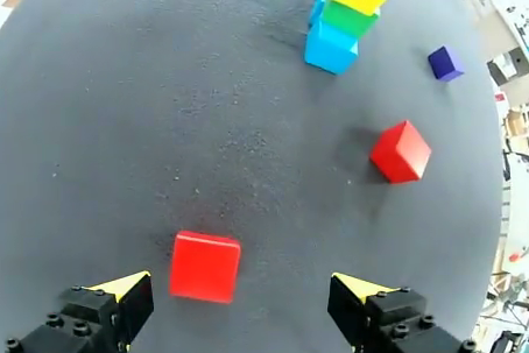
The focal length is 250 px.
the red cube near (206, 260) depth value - 110 mm
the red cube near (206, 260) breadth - 31 mm
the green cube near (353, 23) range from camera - 121 mm
